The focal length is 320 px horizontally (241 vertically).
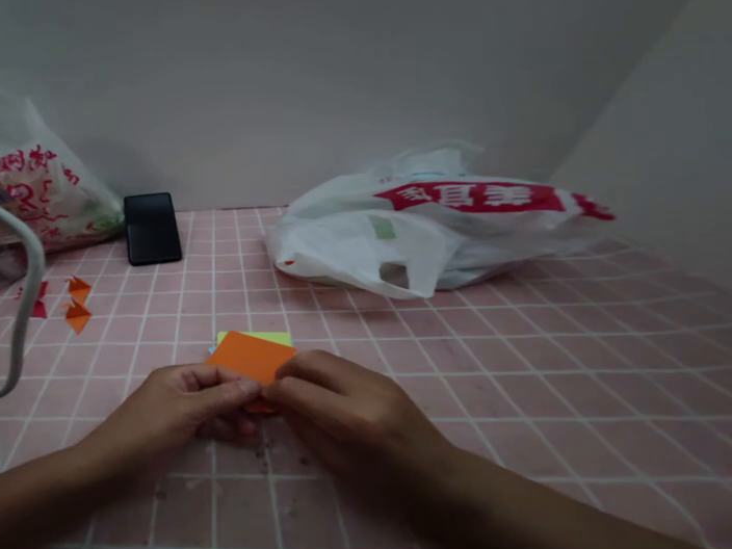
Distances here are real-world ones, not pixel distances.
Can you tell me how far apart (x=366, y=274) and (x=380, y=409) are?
17.4cm

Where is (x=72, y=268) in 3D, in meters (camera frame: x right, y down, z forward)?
(-0.387, -0.013, 0.342)

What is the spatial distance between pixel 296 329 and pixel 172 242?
24.3 cm

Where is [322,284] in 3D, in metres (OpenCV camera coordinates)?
(-0.048, 0.016, 0.424)

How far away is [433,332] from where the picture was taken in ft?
1.29

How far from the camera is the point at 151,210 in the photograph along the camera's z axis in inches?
16.53

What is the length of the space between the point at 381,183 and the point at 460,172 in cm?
17.2

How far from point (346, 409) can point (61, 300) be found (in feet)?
1.17

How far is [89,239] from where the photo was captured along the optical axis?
367mm

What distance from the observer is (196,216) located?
0.51 meters

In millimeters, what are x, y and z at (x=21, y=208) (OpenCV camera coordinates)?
(-366, -106, 247)

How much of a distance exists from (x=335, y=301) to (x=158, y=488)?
28.7 centimetres

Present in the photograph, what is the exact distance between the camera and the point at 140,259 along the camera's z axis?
0.38 m

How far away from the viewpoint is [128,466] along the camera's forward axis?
0.468 ft

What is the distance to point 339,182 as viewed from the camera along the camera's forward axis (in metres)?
0.51

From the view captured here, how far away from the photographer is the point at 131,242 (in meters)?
0.39

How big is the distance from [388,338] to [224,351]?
16.5 cm

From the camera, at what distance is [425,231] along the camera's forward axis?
37.9 centimetres
